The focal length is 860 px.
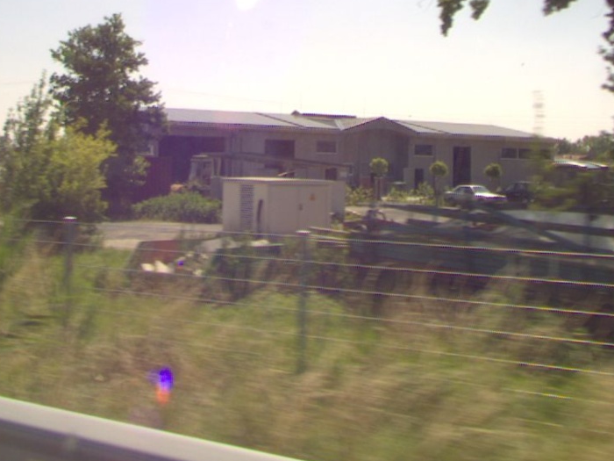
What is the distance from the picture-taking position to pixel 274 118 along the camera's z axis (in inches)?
2970

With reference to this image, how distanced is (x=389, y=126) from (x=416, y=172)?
766 cm

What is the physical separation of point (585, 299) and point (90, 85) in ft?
95.9

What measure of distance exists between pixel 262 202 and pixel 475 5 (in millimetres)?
8979

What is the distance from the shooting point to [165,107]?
39.3 m

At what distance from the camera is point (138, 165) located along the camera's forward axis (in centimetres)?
4038

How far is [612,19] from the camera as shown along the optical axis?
20079 millimetres

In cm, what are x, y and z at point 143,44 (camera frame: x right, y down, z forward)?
(-748, -817, 3832)

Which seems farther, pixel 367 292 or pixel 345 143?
pixel 345 143

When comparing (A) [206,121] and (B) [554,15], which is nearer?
(B) [554,15]

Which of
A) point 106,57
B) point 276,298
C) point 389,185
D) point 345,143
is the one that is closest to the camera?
point 276,298

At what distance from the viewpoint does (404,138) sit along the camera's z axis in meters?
77.7

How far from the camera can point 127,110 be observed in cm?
3847

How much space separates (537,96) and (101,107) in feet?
102

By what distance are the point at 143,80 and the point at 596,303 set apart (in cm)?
3003

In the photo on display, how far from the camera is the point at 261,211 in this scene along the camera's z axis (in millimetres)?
27241

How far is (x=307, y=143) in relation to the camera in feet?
235

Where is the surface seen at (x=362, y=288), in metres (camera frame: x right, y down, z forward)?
(0.91, 0.91, 15.13)

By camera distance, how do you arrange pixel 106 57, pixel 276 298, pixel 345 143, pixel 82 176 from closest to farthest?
pixel 276 298 < pixel 82 176 < pixel 106 57 < pixel 345 143

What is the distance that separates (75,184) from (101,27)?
58.9 ft

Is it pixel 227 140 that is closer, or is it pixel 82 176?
pixel 82 176

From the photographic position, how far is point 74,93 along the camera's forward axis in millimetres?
37297

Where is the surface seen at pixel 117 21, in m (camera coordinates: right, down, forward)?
(-8.74, -9.20, 38.24)
